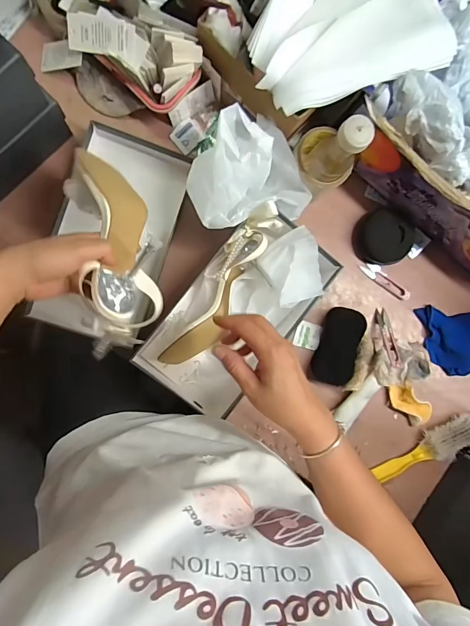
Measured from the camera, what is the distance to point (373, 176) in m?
0.606

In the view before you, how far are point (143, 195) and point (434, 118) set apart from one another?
0.426m

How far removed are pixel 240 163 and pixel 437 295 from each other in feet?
1.381

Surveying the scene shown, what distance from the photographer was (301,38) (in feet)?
1.523

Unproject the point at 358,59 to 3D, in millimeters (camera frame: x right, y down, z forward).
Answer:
(156, -320, 476)

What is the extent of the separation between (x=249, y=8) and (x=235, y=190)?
0.812ft

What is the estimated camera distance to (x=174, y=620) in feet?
0.680

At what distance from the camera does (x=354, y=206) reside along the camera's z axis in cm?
63.9

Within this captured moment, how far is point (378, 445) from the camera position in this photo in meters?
0.657

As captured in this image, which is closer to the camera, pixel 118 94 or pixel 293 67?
pixel 293 67

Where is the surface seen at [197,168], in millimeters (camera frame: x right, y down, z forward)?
(-50, -190, 497)

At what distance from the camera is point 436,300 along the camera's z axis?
2.168ft

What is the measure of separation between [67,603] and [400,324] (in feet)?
1.992

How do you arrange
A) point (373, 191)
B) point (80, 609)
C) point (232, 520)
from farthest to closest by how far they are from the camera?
point (373, 191) → point (232, 520) → point (80, 609)

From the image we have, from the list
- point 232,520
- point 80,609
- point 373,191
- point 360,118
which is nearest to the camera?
point 80,609

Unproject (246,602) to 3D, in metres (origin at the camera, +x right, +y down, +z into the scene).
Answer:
(0.007, 0.174, 0.227)

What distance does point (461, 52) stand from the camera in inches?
19.34

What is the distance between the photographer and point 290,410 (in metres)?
0.374

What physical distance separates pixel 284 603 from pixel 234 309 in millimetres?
368

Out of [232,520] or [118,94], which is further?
[118,94]

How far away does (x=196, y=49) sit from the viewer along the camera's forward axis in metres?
0.514

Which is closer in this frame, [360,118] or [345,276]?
[360,118]

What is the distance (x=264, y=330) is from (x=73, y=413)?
34.7 cm
